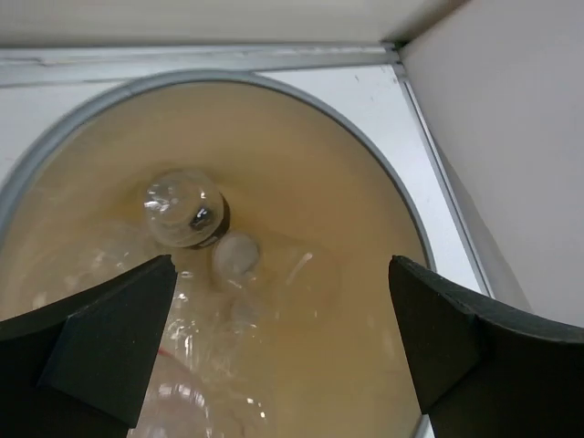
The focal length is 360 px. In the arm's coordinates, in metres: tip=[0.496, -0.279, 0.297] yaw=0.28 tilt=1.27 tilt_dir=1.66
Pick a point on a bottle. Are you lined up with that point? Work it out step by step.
Bottle: at (185, 205)
Spot straight below the gripper: (154, 311)
Error right in the picture ≈ -0.012 m (as if seen from straight overhead; perspective puts the point's pixel right of the landing spot)
Error up in the picture ≈ 0.065 m
Picture right, in the arm's axes = (cos(yaw), sin(yaw)) = (cos(0.28), sin(0.28)) = (0.961, 0.276)
Picture up, in the arm's axes = (-sin(yaw), cos(yaw)) = (-0.276, 0.961)
Move = error right · picture right + error up · picture up = -0.012 · (0.961, 0.276) + 0.065 · (-0.276, 0.961) = (-0.029, 0.059) m
Target = tip + move = (0.496, -0.279) + (-0.029, 0.059) = (0.467, -0.220) m
Length of the move = √((-0.029)² + 0.059²) = 0.066 m
Lined up (within 0.02 m)? 0.066 ≥ 0.02, so no
